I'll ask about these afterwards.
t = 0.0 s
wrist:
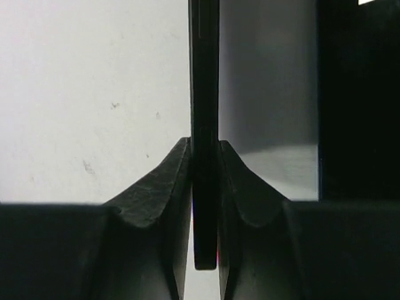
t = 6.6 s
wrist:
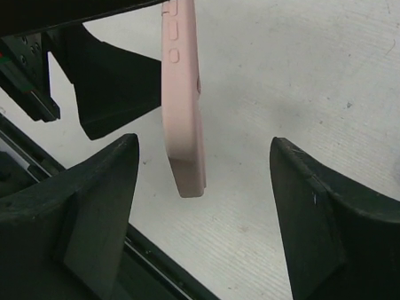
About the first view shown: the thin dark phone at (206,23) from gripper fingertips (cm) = 7
